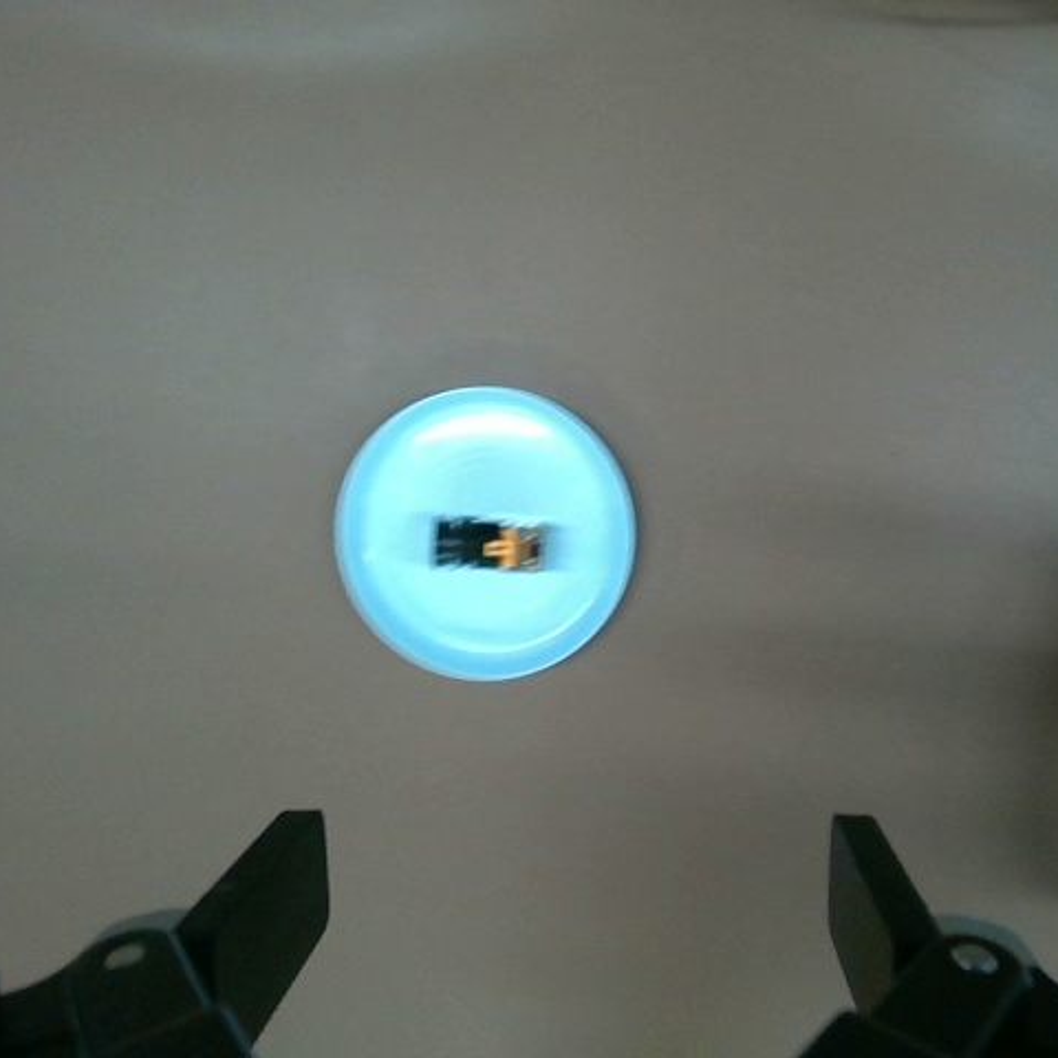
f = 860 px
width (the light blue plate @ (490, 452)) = 0.188 m
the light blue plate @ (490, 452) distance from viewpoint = 0.543 m
